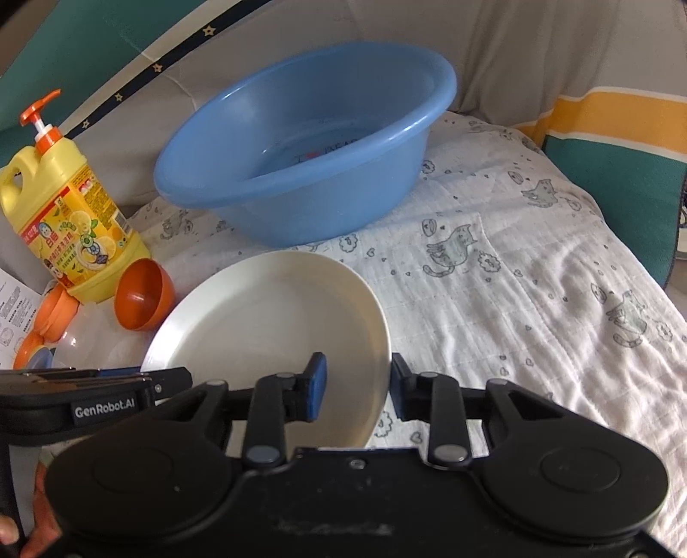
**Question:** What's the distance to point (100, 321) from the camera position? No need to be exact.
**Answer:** about 29 centimeters

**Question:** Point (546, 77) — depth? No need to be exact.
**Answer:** about 27 centimeters

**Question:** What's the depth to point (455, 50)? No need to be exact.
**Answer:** about 29 centimeters

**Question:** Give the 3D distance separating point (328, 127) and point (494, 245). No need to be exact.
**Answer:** about 26 centimeters

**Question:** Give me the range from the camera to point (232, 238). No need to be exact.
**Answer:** about 30 centimeters

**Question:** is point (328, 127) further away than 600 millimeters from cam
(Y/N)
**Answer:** N

